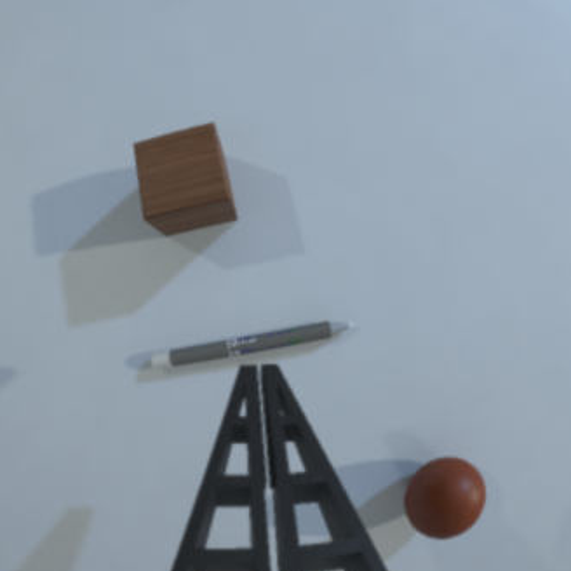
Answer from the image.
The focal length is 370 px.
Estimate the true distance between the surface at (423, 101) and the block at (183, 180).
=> 148 mm
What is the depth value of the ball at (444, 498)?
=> 138 mm
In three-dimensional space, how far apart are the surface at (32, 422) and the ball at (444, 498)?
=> 221 mm
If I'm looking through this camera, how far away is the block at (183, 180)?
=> 145 mm
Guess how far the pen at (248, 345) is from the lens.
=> 170 mm
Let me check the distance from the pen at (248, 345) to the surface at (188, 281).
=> 44 mm
